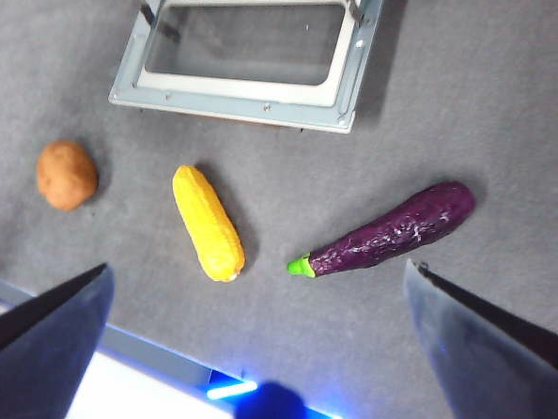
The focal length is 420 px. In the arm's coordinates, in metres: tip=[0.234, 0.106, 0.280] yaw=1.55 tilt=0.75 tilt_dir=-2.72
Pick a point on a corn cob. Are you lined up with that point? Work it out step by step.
Corn cob: pixel (208, 223)
Where the gripper would land if it went straight down: (375, 306)
Offset right in the picture ≈ -0.151 m
Offset up in the picture ≈ 0.078 m
Picture right, in the arm's axes = (cos(yaw), sin(yaw)) = (cos(1.55), sin(1.55)) = (0.021, 1.000)
Picture up, in the arm's axes = (-sin(yaw), cos(yaw)) = (-1.000, 0.021)
Move = offset right * picture right + offset up * picture up = -0.151 * (0.021, 1.000) + 0.078 * (-1.000, 0.021) = (-0.081, -0.149) m
Goal = tip + move = (0.234, 0.106) + (-0.081, -0.149) = (0.153, -0.043) m
Distance to move = sqrt((-0.081)^2 + (-0.149)^2) = 0.170 m
Lined up (within 0.02 m)? 0.170 >= 0.02, so no
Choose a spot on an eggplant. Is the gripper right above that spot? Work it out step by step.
Eggplant: pixel (394, 229)
Where the gripper would land if it went straight down: (375, 306)
Offset right in the picture ≈ 0.024 m
Offset up in the picture ≈ 0.062 m
Picture right, in the arm's axes = (cos(yaw), sin(yaw)) = (cos(1.55), sin(1.55)) = (0.021, 1.000)
Picture up, in the arm's axes = (-sin(yaw), cos(yaw)) = (-1.000, 0.021)
Move = offset right * picture right + offset up * picture up = 0.024 * (0.021, 1.000) + 0.062 * (-1.000, 0.021) = (-0.061, 0.025) m
Goal = tip + move = (0.234, 0.106) + (-0.061, 0.025) = (0.173, 0.131) m
Distance to move = sqrt((-0.061)^2 + 0.025^2) = 0.066 m
Lined up (within 0.02 m)? 0.066 >= 0.02, so no
